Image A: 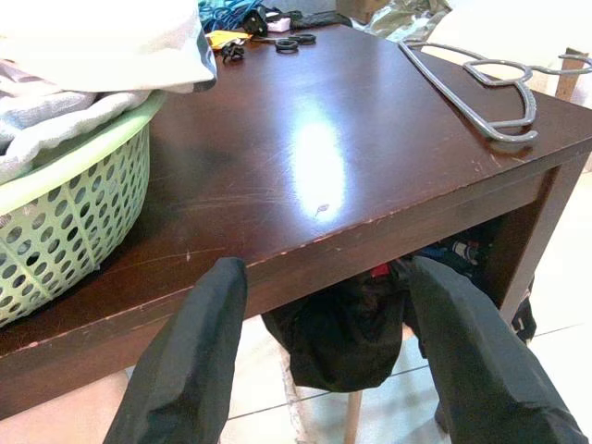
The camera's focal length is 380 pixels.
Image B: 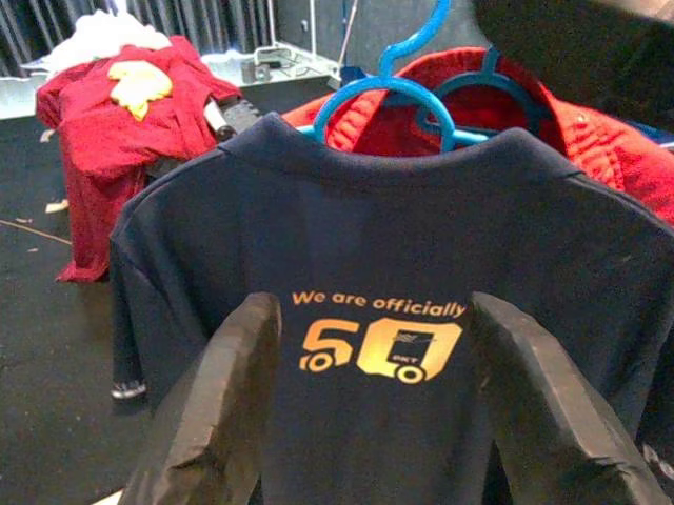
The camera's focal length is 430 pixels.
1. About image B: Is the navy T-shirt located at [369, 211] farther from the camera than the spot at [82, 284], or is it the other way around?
The more distant is the spot at [82, 284].
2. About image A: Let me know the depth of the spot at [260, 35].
72.4 centimeters from the camera.
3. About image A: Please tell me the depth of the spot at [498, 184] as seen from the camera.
It's 29.8 centimeters away.
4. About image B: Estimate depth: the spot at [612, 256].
23.2 centimeters or so.
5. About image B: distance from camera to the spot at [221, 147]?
I'd estimate 23.7 centimeters.
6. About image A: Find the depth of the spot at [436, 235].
About 31.9 centimeters from the camera.
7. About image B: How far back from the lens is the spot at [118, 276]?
Estimated at 26.8 centimeters.
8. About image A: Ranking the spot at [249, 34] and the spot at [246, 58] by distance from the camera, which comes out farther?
The spot at [249, 34] is deeper.
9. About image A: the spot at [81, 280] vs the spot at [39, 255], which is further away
That's the spot at [81, 280].
